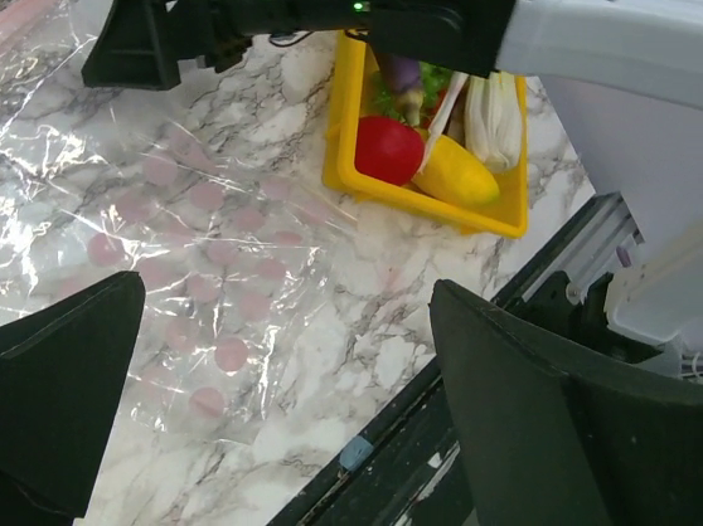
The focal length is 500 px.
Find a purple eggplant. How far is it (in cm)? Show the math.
Position in the image: (402, 73)
Edge pixels: (390, 91), (423, 81)
Size in the image = √((423 - 390)² + (91 - 81)²) = 34 px
Real size ≈ 3.3 cm
Depth = focal length × real size / size in the image = 500 × 3.3 / 34 = 48.5 cm
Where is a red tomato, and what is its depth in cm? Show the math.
Position in the image: (391, 149)
Edge pixels: (357, 140), (421, 160)
Size in the image = √((421 - 357)² + (160 - 140)²) = 67 px
Real size ≈ 6.4 cm
Depth = focal length × real size / size in the image = 500 × 6.4 / 67 = 47.8 cm
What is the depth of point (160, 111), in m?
0.427
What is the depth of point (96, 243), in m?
0.381
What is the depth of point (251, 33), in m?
0.331
